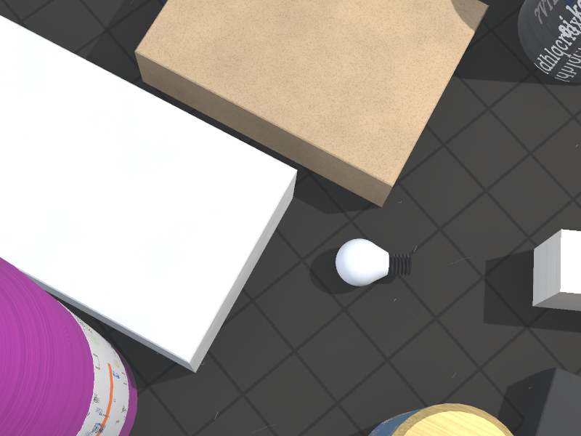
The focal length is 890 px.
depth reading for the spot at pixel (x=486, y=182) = 58 cm
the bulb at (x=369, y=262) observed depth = 54 cm
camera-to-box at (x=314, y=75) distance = 55 cm
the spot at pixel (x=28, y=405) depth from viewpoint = 30 cm
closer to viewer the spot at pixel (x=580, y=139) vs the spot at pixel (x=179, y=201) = the spot at pixel (x=179, y=201)
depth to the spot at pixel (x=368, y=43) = 55 cm
